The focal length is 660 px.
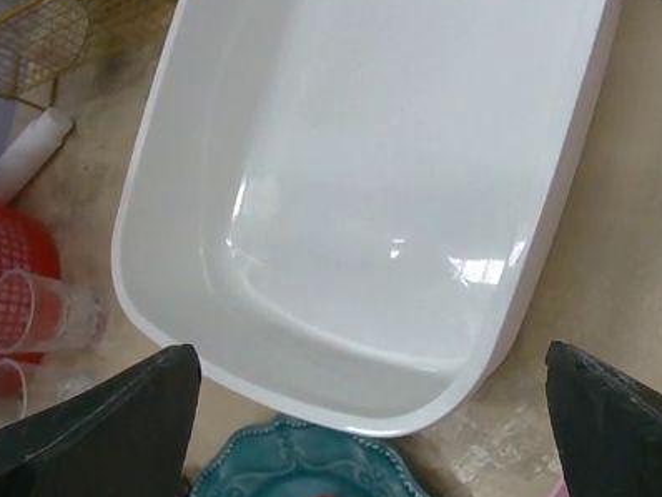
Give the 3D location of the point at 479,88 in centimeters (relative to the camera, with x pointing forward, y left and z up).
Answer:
(38.2, -8.7, 9.3)

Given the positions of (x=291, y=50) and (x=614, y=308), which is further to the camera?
(x=291, y=50)

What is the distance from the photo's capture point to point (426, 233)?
0.383m

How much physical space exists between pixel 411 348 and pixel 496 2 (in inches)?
8.26

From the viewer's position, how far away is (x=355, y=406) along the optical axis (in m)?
0.310

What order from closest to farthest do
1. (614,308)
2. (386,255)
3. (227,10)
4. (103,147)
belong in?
1. (614,308)
2. (386,255)
3. (227,10)
4. (103,147)

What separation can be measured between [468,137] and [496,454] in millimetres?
179

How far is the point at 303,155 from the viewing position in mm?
452

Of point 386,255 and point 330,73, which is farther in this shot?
point 330,73

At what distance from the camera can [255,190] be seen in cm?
47.2

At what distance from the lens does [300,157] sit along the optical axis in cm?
45.4

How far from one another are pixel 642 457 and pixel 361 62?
382 mm

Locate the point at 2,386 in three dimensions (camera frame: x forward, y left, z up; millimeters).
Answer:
(521, 256, -108)

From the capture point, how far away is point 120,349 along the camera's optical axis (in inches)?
20.88

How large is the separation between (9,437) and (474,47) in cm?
35.5

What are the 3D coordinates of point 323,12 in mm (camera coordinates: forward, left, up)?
(468, 5, 165)

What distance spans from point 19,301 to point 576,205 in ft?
1.398

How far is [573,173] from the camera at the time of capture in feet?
1.035

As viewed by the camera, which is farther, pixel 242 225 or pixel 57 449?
pixel 242 225

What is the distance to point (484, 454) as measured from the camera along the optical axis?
336 mm

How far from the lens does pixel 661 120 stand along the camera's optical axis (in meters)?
0.318

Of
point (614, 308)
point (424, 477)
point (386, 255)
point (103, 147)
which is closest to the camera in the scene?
point (614, 308)

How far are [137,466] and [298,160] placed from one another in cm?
35.5
